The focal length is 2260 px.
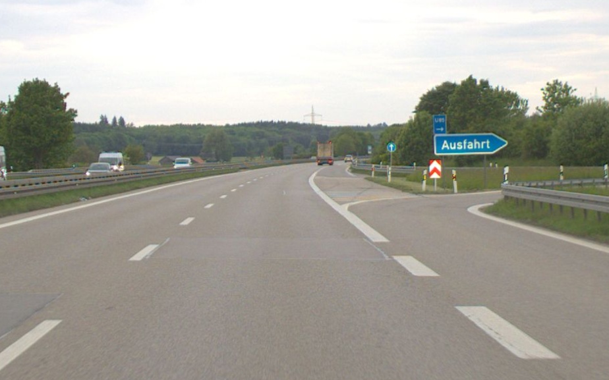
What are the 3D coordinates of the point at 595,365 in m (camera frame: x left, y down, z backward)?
(-2.14, 1.29, -16.67)

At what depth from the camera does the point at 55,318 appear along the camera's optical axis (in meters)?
21.2

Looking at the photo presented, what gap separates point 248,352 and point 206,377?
79.6 inches

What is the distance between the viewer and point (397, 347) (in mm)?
18060

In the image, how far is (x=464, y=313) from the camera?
72.9ft

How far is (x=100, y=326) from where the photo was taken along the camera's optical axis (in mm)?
20206

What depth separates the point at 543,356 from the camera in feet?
57.0

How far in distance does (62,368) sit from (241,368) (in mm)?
1298

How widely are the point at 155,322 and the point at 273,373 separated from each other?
4.74 meters

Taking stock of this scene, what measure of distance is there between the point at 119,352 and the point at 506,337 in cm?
357

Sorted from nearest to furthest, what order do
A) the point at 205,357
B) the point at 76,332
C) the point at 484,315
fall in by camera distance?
1. the point at 205,357
2. the point at 76,332
3. the point at 484,315

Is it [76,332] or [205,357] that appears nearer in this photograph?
[205,357]

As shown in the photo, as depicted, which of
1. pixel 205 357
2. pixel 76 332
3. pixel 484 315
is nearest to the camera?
pixel 205 357

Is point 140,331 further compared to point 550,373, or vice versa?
point 140,331

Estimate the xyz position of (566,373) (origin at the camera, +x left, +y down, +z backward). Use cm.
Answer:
(-186, 129, -1604)

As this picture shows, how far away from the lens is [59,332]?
760 inches

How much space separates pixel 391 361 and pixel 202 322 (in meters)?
4.02

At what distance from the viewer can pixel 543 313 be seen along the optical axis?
2210 centimetres

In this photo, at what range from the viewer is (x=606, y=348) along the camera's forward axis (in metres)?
18.1

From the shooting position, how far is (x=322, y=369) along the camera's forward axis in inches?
644

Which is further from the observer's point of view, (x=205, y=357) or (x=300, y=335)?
(x=300, y=335)

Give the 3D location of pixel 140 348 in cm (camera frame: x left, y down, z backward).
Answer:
(129, 125, -1783)

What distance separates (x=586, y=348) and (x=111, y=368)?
414 centimetres
